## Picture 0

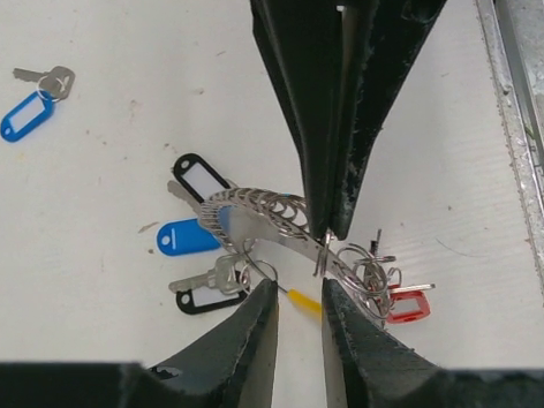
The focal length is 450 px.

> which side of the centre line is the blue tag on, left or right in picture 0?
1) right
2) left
2
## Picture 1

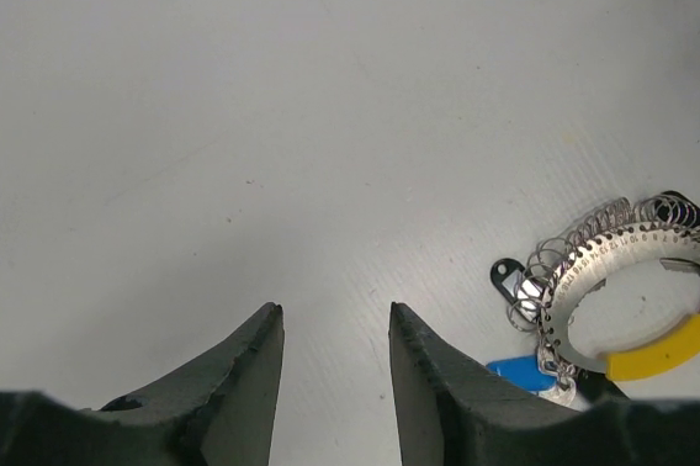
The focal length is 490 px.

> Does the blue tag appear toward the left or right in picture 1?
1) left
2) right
2
